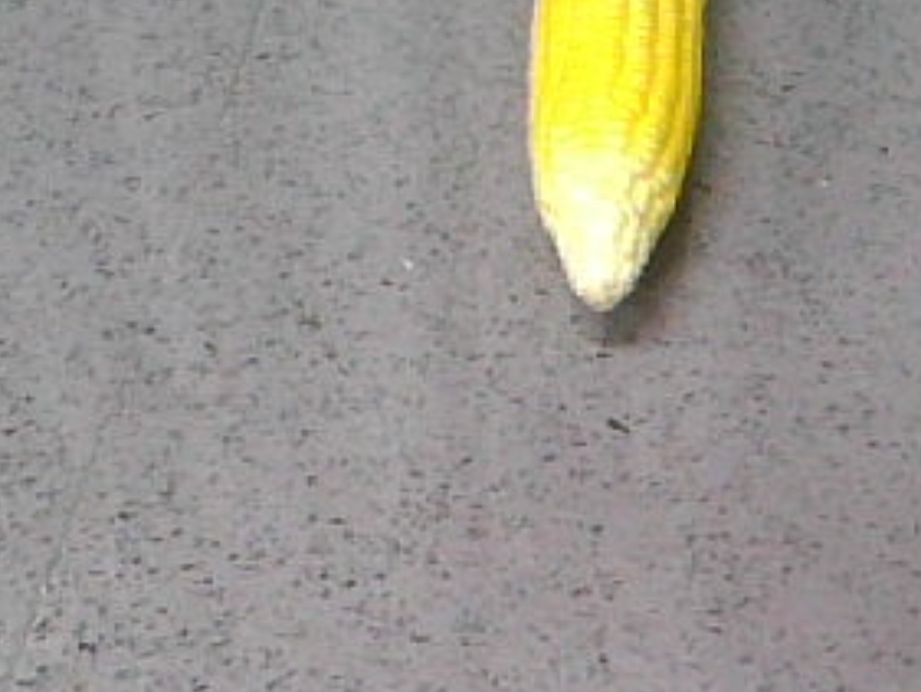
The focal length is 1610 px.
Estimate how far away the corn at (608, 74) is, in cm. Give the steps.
Actual size ≈ 4.8 cm
Edge pixels: (528, 72), (705, 78)
Apparent size = √((705 - 528)² + (78 - 72)²) = 177 px
Distance = focal length · actual size / apparent size = 1610 · 4.8 / 177 = 43.7 cm
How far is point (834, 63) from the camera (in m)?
0.50
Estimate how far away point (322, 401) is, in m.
0.40
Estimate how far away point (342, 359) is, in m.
0.41
